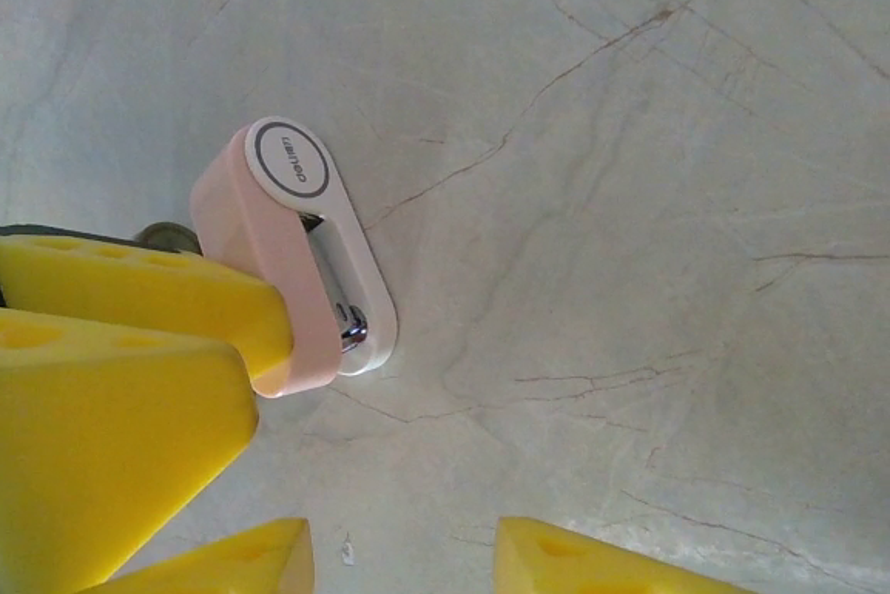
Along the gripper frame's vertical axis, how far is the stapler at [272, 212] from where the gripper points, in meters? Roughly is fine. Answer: 0.03m up.
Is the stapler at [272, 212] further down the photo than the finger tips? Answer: No.
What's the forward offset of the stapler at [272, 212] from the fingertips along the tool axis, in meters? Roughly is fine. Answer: 0.07m.
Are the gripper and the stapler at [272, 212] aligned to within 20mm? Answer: No.
